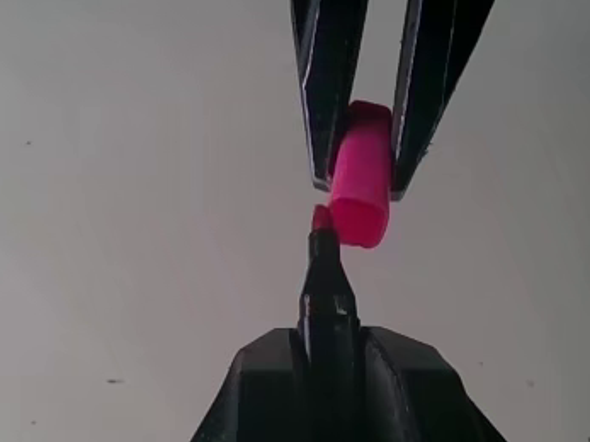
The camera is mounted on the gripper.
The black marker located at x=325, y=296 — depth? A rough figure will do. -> about 96 millimetres
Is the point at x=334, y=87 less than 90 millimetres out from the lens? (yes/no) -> no
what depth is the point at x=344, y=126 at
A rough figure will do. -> about 128 millimetres
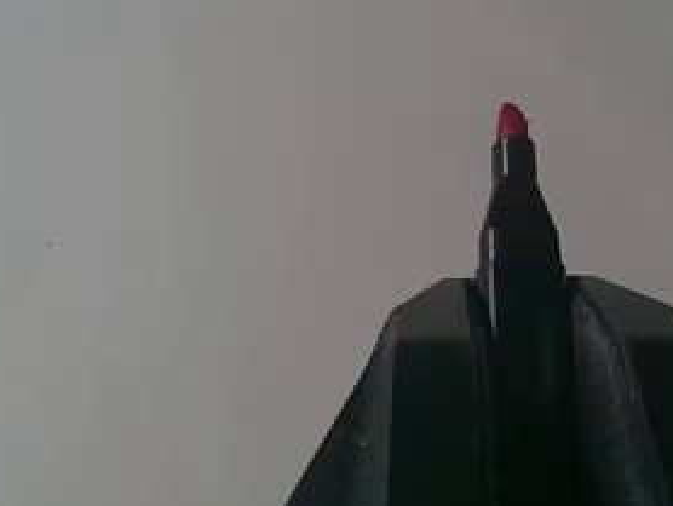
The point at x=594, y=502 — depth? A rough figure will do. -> about 71 millimetres
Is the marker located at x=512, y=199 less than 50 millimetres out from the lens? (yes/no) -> no
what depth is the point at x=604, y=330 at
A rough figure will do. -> about 76 millimetres
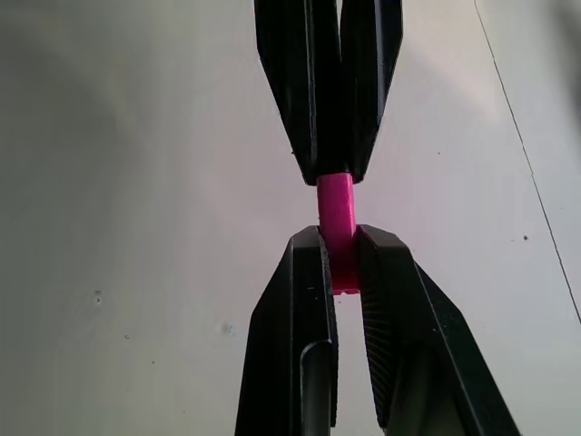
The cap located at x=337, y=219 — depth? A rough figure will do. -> about 94 millimetres
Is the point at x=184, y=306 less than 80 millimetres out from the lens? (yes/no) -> no
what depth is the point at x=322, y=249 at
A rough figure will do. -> about 82 millimetres
